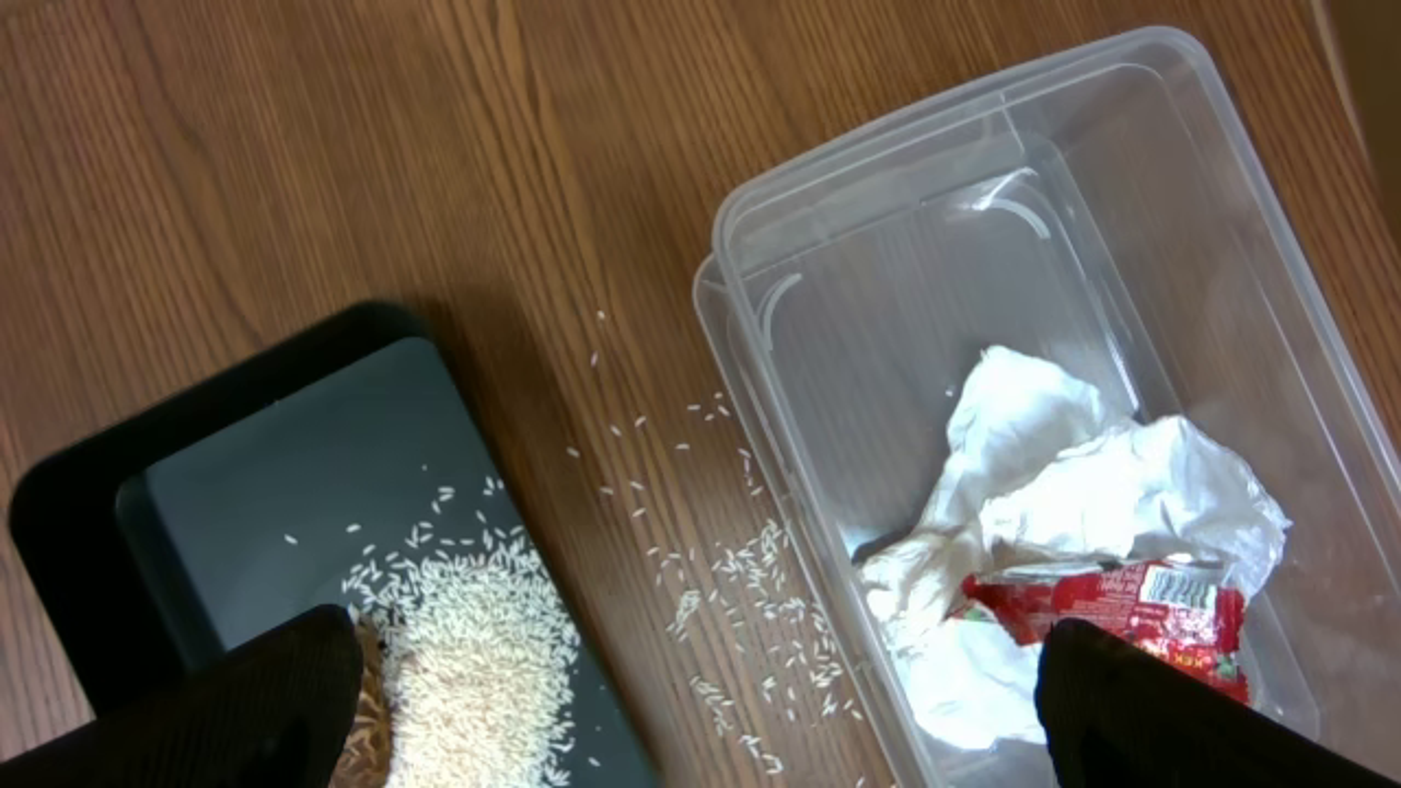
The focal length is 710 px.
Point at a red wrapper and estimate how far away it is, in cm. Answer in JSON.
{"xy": [1150, 600], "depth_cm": 29.6}
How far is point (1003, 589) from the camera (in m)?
0.295
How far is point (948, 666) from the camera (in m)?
0.307
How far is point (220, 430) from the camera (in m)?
0.325
